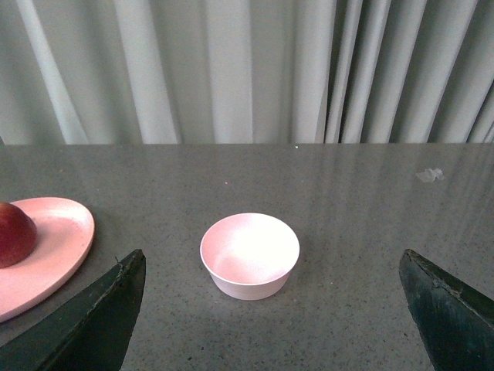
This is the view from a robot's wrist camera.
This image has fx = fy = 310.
- the bowl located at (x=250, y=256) lateral displacement from the gripper axis: 0.2 inches to the left
- fingertip approach offset of the bowl: 9.6 inches
- end effector tip to the plate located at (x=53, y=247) distance: 17.2 inches
